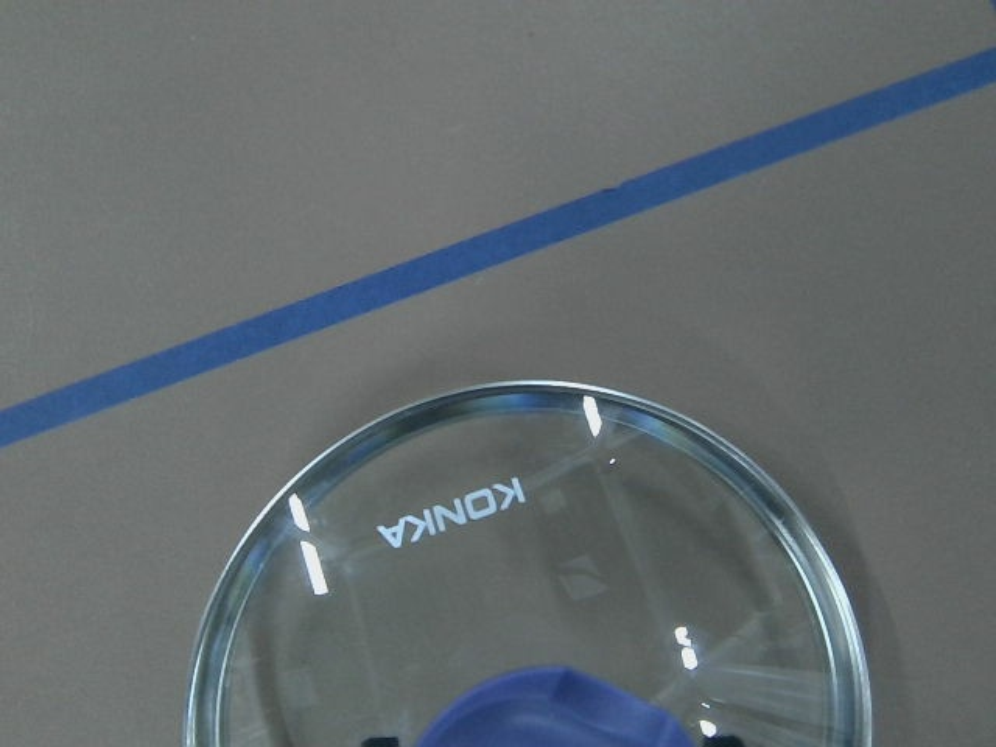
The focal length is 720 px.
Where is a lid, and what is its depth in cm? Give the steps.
Location: (531, 564)
Edges: (229, 564), (830, 564)
Size in pixels = 830 - 229 = 601 px
True size ~ 16.6 cm
Depth = focal length * true size / size in pixels = 720 * 16.6 / 601 = 19.9 cm
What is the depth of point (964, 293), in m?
0.213
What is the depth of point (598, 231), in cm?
21.2
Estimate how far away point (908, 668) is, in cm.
20.9
